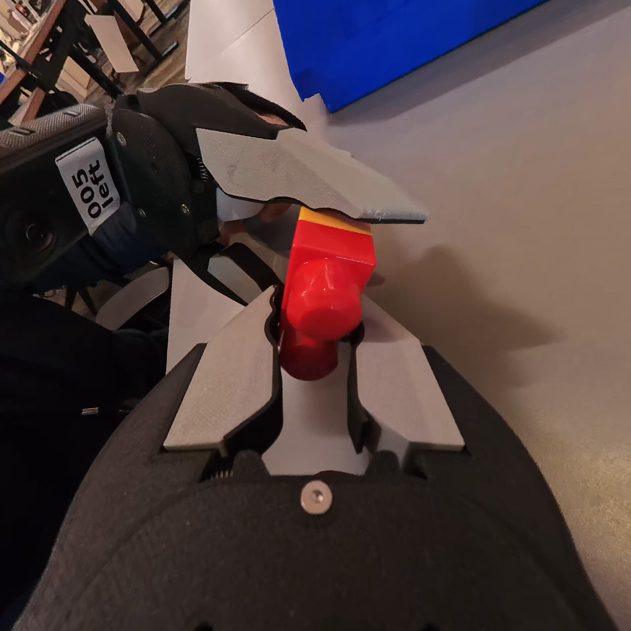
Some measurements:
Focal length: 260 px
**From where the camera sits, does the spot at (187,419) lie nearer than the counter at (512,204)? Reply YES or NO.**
YES

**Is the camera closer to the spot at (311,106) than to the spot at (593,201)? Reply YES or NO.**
NO

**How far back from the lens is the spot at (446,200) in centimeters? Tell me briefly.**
About 19.2 centimeters from the camera.

